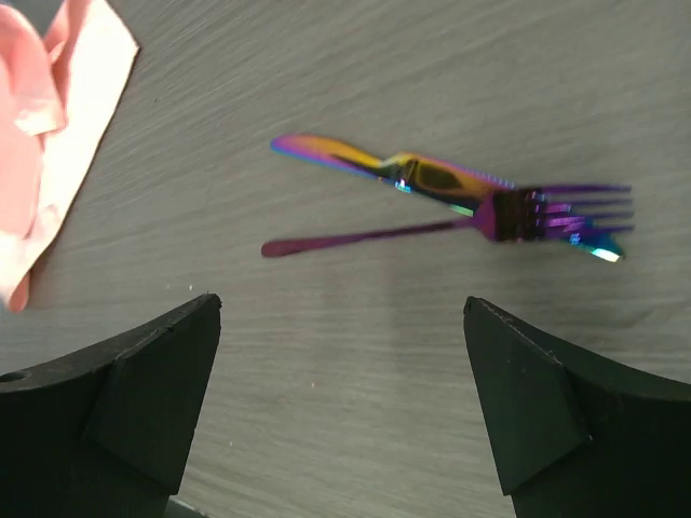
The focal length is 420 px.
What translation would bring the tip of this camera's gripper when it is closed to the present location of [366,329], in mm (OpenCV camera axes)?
(14, 22, 86)

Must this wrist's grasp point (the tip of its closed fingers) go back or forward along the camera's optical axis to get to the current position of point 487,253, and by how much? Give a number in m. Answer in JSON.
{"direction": "forward", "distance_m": 0.049}

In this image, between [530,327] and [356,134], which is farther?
[356,134]

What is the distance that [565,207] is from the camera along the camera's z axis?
0.18 m

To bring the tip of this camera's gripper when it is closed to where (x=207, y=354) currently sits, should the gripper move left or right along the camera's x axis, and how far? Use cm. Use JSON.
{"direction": "left", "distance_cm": 4.3}

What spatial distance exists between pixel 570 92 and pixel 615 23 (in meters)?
0.03

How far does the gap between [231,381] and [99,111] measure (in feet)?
1.23

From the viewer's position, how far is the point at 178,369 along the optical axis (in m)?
0.12

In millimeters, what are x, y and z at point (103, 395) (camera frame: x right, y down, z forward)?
(-47, 26, 81)

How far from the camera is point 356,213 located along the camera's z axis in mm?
247

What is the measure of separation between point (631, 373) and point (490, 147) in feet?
0.47

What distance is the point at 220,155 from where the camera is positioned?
1.092 feet

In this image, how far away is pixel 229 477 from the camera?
296mm

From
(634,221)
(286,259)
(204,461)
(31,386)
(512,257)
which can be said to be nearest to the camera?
(31,386)

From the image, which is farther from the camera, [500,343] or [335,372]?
[335,372]

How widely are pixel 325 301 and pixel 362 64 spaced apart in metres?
0.14

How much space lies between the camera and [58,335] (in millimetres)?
502

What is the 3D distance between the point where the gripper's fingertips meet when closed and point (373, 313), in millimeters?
87

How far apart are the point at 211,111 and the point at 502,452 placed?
329 mm

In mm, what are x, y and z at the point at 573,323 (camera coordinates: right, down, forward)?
(94, 27, 174)

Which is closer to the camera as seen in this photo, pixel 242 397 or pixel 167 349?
pixel 167 349

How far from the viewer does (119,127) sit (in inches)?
17.68

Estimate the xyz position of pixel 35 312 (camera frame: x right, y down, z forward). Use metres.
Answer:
(-0.418, 0.072, 0.561)

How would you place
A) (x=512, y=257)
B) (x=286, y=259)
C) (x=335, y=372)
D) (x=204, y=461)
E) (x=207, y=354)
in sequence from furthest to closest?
(x=204, y=461), (x=286, y=259), (x=335, y=372), (x=512, y=257), (x=207, y=354)

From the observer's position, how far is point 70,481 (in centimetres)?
7.3

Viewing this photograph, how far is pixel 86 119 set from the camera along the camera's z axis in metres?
0.51

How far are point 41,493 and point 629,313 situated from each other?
0.19 m
